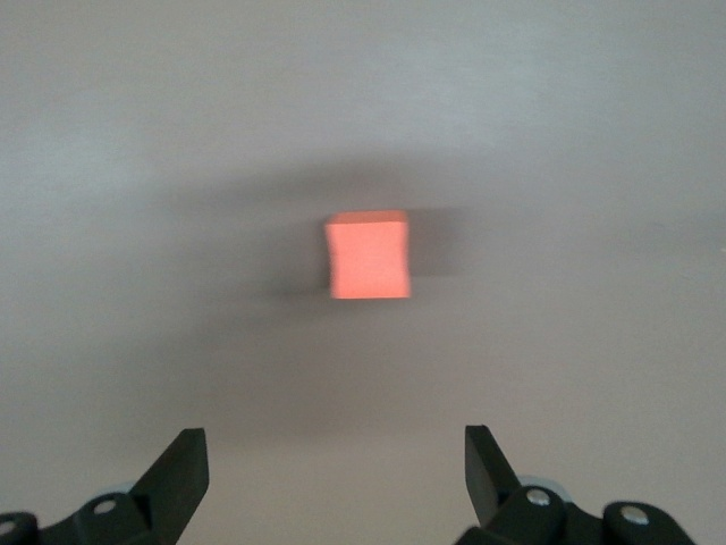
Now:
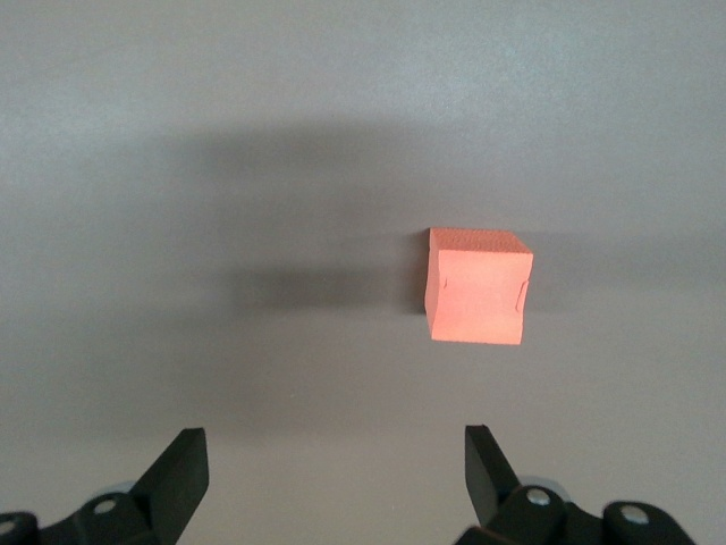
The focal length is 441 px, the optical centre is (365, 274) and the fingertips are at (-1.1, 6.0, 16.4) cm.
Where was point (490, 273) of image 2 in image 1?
[374, 238]
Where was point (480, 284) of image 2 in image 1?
[367, 248]
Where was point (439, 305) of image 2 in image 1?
[338, 269]
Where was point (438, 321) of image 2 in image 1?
[338, 281]
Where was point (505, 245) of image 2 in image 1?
[384, 217]
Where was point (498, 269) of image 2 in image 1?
[380, 235]
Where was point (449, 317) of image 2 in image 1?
[346, 276]
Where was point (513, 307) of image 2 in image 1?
[396, 263]
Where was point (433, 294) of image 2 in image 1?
[333, 262]
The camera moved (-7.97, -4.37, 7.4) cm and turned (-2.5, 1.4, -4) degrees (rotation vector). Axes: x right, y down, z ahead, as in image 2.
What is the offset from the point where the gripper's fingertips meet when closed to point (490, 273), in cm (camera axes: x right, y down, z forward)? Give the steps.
In image 1: (374, 238)
Lens distortion: small
Corrected for the turn = (374, 238) rotated by (2.5, -1.4, 4) degrees = (366, 219)
Shift in x = 366 - 490 = -124 px
Pixels from centre = 366 - 365 = 1 px
Depth = (focal length * move right - pixels from centre * move ahead) / shift = (441 * (-7.97) - 1 * 7.4) / (-124) = (-3514.77 - 7.4) / (-124) = -3522.17 / (-124) = 28.4 cm
Right of the camera = (x - centre x) * depth / focal length = (490 - 365) * 28.4 / 441 = 8.0 cm
Down from the camera = (y - centre y) * depth / focal length = (273 - 274) * 28.4 / 441 = -0.1 cm
Offset = (right, down, depth) - fingertips = (8.0, -0.1, 28.4) - (-1.1, 6.0, 16.4) = (9.1, -6.1, 12.0) cm
Is that point where the fingertips would close? no
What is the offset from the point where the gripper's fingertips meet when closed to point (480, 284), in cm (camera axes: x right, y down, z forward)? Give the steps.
In image 1: (367, 248)
Lens distortion: small
Corrected for the turn = (367, 248) rotated by (2.5, -1.4, 4) degrees = (359, 228)
Shift in x = 359 - 480 = -121 px
Pixels from centre = 359 - 365 = -6 px
Depth = (focal length * move right - pixels from centre * move ahead) / shift = (441 * (-7.97) - (-6) * 7.4) / (-121) = (-3514.77 - (-44.4)) / (-121) = -3470.37 / (-121) = 28.7 cm
Right of the camera = (x - centre x) * depth / focal length = (480 - 365) * 28.7 / 441 = 7.5 cm
Down from the camera = (y - centre y) * depth / focal length = (284 - 274) * 28.7 / 441 = 0.7 cm
Offset = (right, down, depth) - fingertips = (7.5, 0.7, 28.7) - (-1.1, 6.0, 16.4) = (8.6, -5.3, 12.3) cm
Is that point where the fingertips would close? no
